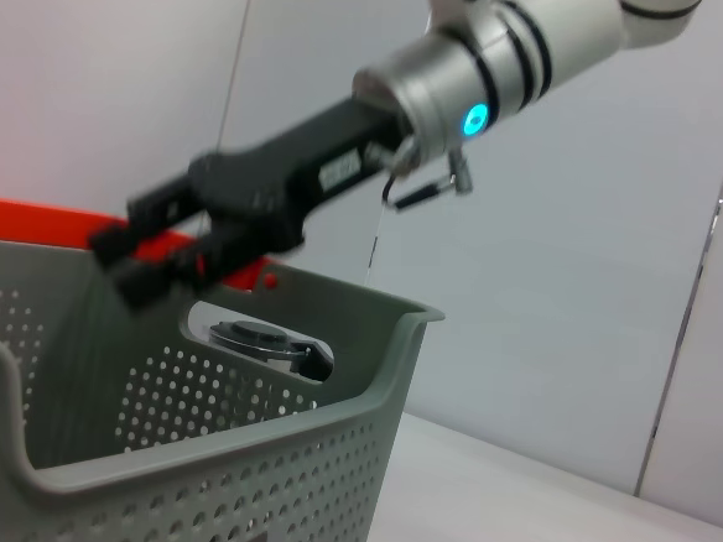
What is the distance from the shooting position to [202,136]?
2.071 ft

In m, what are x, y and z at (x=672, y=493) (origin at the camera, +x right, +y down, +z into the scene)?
(0.333, 0.238, 0.817)

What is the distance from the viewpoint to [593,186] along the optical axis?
869 mm

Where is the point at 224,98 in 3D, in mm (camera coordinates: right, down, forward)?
(-117, -148, 647)

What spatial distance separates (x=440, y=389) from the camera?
0.943 meters

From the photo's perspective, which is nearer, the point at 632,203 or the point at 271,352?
the point at 271,352

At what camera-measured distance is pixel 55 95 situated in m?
0.498

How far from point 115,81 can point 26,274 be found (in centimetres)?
16.6

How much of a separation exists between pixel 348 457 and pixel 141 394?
0.210m

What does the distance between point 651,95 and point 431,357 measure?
39.5 centimetres

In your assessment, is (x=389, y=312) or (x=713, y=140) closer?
(x=389, y=312)

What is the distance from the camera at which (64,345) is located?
1.559 ft

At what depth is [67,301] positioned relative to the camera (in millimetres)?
472

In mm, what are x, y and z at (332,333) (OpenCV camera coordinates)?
(-17, 36, 432)

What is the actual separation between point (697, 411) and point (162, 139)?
2.002 ft

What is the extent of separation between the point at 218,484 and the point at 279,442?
0.026 metres

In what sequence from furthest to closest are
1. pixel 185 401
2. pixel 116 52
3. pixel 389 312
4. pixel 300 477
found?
pixel 116 52, pixel 185 401, pixel 389 312, pixel 300 477

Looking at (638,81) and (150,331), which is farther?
(638,81)

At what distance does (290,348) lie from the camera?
600mm

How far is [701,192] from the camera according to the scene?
2.684ft

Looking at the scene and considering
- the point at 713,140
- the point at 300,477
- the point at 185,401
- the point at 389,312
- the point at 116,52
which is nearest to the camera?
the point at 300,477

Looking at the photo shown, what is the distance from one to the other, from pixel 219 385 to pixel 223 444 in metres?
0.249

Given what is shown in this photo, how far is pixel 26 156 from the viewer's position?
0.489 metres
